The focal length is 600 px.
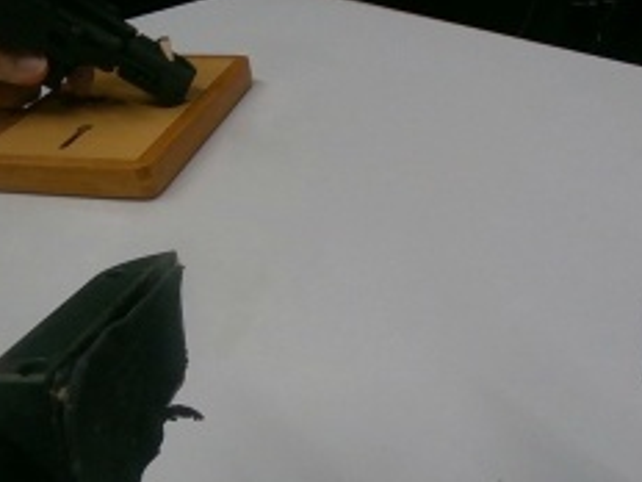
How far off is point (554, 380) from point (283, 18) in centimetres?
48.5

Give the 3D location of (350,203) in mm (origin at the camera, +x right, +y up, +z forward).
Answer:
(16, 19, 317)

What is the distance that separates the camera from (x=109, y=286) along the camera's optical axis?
0.267 ft

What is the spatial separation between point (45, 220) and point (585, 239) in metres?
0.275

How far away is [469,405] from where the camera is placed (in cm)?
20.6

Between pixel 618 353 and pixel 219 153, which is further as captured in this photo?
pixel 219 153

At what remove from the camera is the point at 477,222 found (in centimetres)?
29.4

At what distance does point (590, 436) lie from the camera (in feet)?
0.626

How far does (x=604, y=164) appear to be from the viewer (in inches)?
12.97

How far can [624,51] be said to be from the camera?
181.6cm

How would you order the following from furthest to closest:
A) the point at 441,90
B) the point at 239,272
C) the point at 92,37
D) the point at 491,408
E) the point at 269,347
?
the point at 441,90
the point at 92,37
the point at 239,272
the point at 269,347
the point at 491,408

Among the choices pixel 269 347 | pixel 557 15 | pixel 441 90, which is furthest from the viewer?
pixel 557 15

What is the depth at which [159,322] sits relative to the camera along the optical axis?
0.083m

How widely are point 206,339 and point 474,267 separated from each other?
0.395 feet

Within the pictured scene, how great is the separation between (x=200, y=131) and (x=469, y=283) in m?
0.206

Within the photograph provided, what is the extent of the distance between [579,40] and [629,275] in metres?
1.798

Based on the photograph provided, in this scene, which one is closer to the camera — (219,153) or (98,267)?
(98,267)

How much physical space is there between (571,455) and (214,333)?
141 millimetres

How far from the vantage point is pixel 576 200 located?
302 millimetres

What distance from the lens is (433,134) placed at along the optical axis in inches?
14.75

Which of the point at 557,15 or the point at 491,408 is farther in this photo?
the point at 557,15

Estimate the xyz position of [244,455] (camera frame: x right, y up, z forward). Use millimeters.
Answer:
(-25, -71, 198)

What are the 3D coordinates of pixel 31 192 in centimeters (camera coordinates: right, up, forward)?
(-16.3, 2.7, 35.0)
